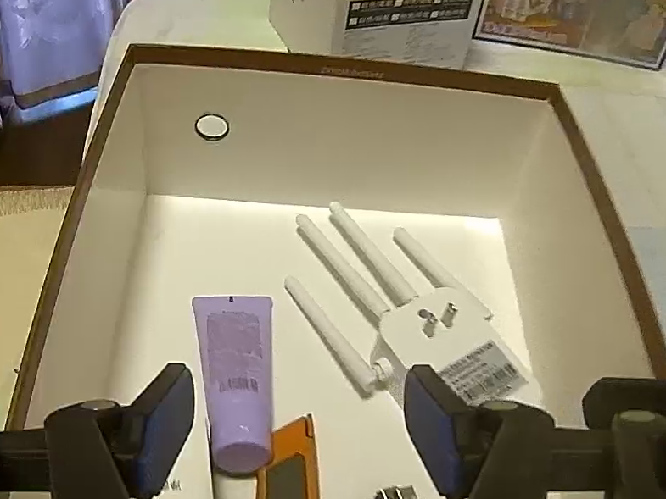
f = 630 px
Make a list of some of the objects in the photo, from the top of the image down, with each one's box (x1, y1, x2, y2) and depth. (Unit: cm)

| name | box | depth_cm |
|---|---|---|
| white wifi extender | [285, 202, 540, 406] | 32.3 |
| purple squeeze tube | [192, 296, 273, 475] | 32.9 |

